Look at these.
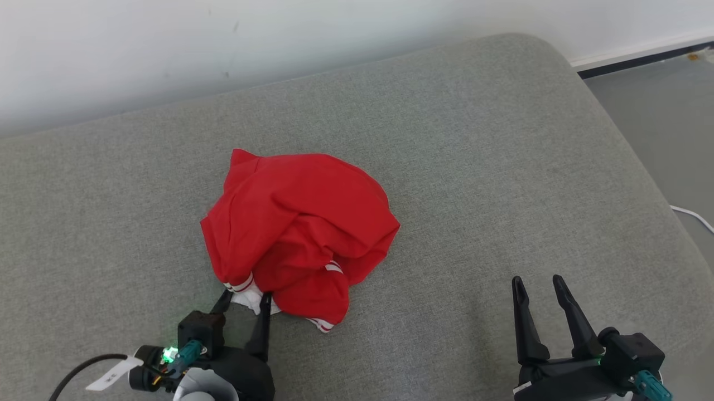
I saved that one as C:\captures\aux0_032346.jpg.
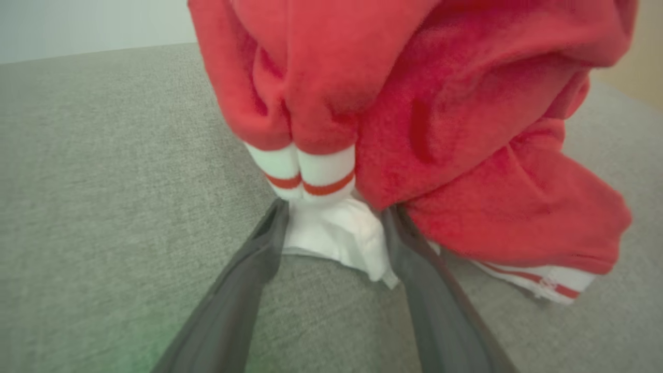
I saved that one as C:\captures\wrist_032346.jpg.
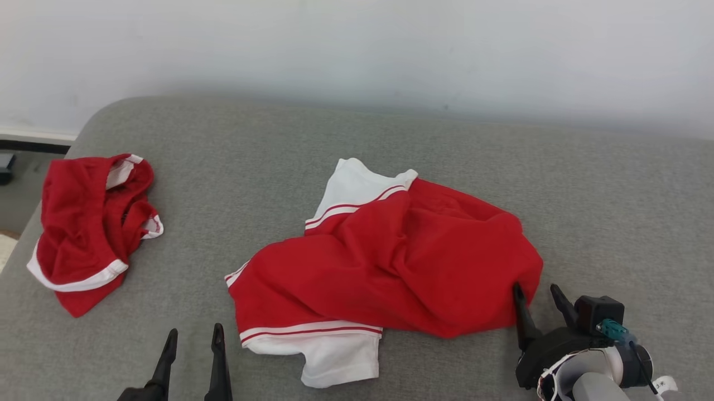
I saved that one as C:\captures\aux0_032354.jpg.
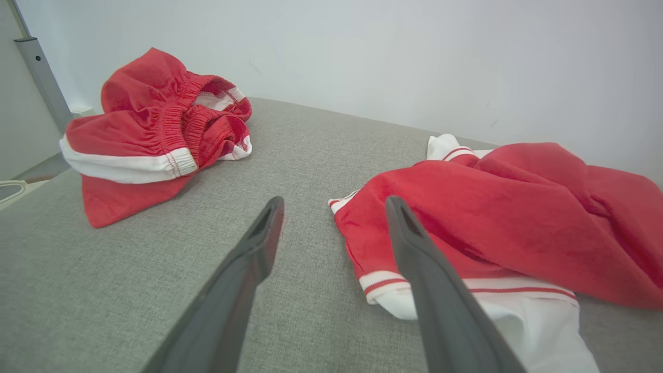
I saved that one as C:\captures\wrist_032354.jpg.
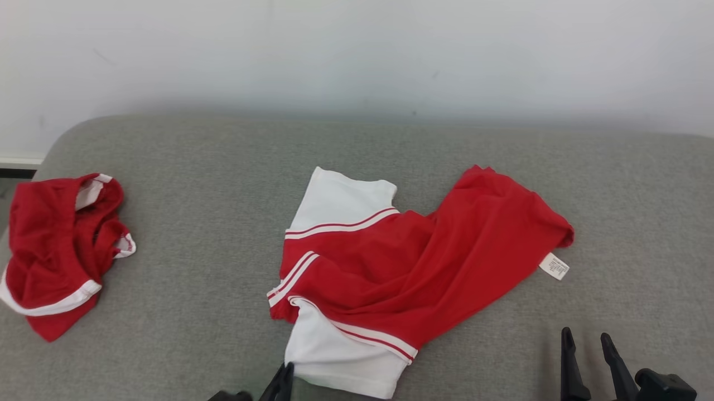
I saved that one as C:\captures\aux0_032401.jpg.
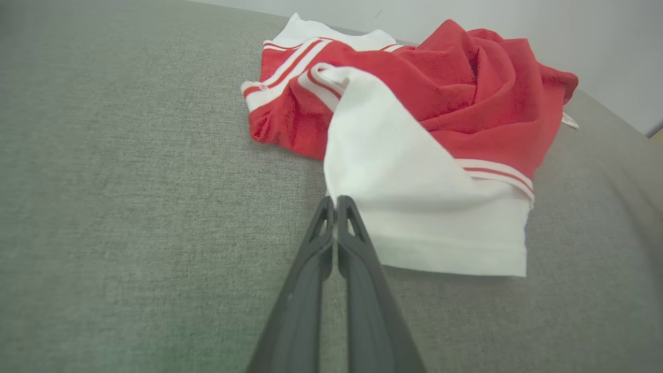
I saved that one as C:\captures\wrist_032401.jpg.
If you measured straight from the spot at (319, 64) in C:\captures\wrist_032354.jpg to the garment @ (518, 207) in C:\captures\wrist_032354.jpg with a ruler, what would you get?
approx. 52.5 centimeters
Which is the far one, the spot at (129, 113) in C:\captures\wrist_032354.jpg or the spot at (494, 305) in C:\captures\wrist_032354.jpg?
the spot at (129, 113) in C:\captures\wrist_032354.jpg
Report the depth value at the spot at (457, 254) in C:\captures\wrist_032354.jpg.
approx. 18.0 centimeters
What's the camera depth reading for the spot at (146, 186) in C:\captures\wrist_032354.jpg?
approx. 20.4 centimeters
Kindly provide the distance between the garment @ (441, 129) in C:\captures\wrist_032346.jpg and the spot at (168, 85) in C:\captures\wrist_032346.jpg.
approx. 16.0 centimeters
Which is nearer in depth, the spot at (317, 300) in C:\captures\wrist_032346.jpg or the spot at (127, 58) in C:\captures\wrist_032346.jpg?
the spot at (317, 300) in C:\captures\wrist_032346.jpg
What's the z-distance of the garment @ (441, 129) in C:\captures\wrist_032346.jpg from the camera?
approx. 7.6 centimeters
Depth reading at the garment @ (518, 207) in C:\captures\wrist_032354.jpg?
approx. 17.1 centimeters
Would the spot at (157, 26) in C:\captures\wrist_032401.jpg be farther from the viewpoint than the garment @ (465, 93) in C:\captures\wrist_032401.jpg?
yes
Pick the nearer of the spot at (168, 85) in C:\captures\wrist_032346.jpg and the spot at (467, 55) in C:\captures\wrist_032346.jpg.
the spot at (467, 55) in C:\captures\wrist_032346.jpg
